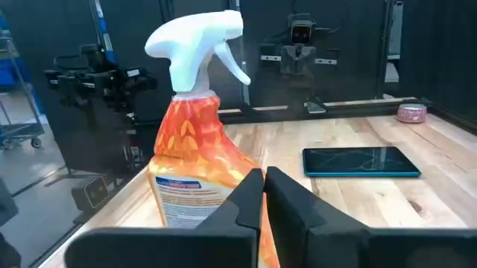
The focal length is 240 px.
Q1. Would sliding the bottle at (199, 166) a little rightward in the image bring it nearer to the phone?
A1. Yes.

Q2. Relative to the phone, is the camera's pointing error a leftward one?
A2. Yes.

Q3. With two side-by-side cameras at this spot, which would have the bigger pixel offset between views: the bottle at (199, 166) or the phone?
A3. The bottle.

